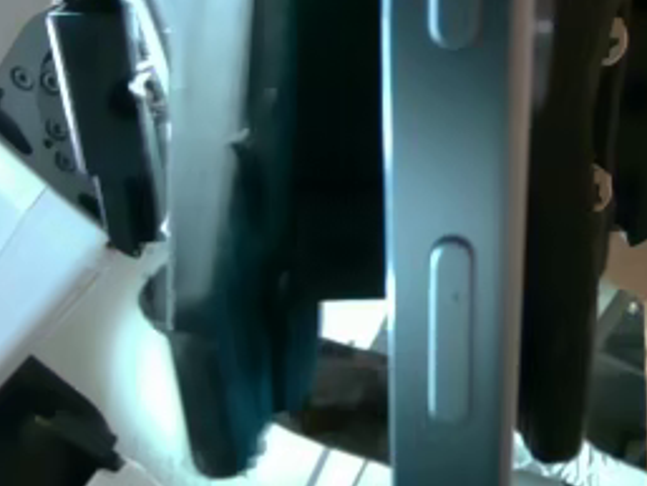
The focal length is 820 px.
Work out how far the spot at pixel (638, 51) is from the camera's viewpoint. Around 5 inches.
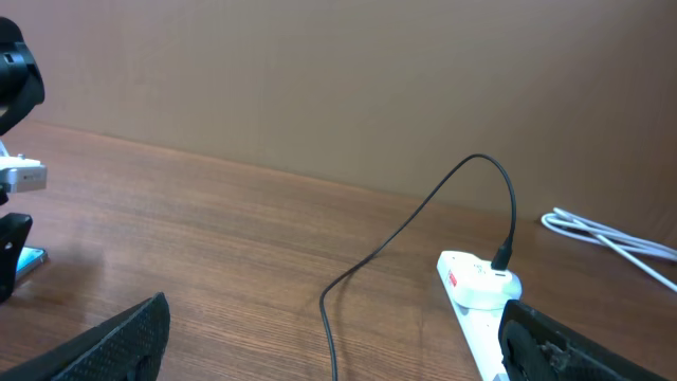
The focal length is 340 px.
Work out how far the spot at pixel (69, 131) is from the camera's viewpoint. Around 26 inches.
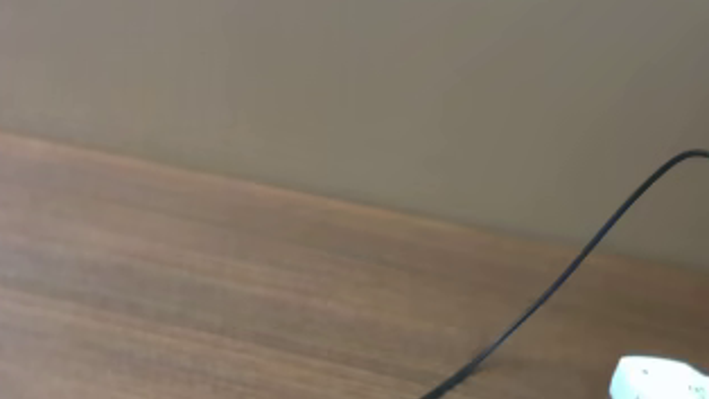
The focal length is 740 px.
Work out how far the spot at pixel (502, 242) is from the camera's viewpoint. Around 24 inches.
